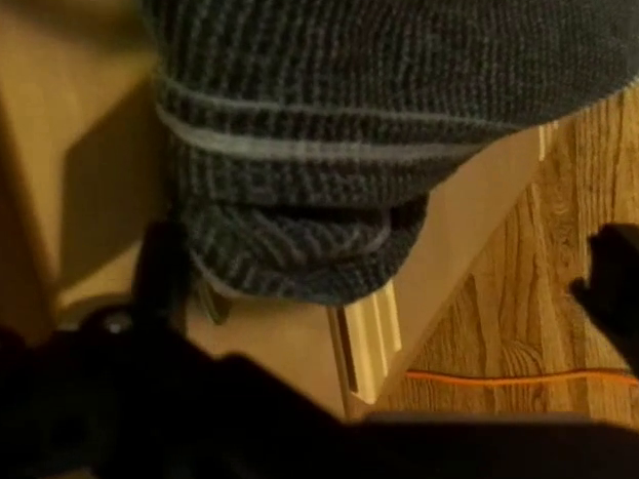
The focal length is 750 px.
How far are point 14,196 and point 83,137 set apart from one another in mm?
23

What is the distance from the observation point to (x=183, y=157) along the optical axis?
172 millimetres

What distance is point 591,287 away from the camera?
6.63 inches

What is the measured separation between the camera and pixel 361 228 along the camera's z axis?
19.5 cm

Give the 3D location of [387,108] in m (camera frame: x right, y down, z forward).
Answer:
(0.017, -0.033, 0.189)

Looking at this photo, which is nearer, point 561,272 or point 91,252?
point 91,252

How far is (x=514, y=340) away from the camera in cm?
119.8

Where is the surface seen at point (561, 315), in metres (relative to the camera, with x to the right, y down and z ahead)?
(0.348, 0.108, 1.140)

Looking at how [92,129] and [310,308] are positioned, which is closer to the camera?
[92,129]

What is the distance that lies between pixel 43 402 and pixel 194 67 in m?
0.081

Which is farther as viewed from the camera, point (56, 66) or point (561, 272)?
point (561, 272)

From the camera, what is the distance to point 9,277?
153 mm

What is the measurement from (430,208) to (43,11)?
0.773 feet

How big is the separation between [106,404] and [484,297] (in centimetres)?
111.3

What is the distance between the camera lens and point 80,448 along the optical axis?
0.379 feet

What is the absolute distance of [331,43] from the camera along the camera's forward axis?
6.78 inches

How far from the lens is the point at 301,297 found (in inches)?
7.39

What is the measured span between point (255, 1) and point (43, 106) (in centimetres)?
5.1

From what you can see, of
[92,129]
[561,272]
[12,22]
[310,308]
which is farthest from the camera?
[561,272]

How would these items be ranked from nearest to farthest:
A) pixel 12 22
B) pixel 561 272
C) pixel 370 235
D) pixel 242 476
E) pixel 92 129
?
pixel 242 476, pixel 12 22, pixel 92 129, pixel 370 235, pixel 561 272

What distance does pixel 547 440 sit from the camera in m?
0.098

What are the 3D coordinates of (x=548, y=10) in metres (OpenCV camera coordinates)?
(0.074, -0.075, 0.250)

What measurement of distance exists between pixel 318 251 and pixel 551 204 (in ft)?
3.097
